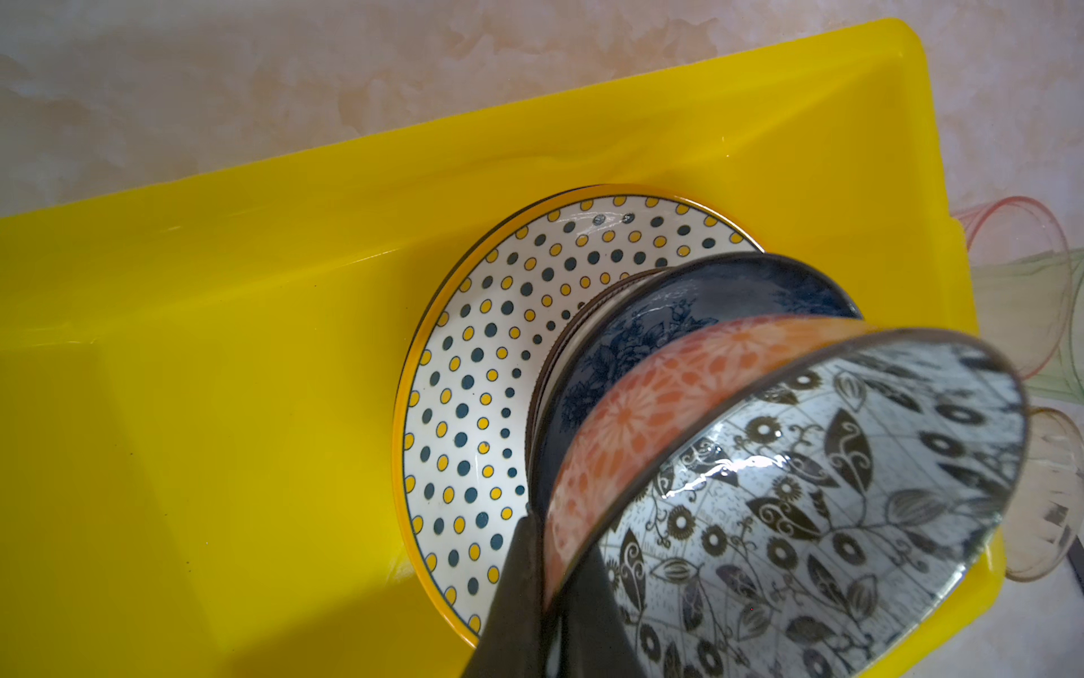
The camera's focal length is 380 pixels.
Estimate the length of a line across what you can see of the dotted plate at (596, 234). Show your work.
Physical size ≈ 16.7 cm
Opposite edges: (404, 539), (657, 191)
Apparent size = √((657 - 404)² + (539 - 191)²) = 430 px
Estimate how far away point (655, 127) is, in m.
0.14
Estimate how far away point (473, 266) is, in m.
0.15
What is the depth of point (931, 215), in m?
0.16
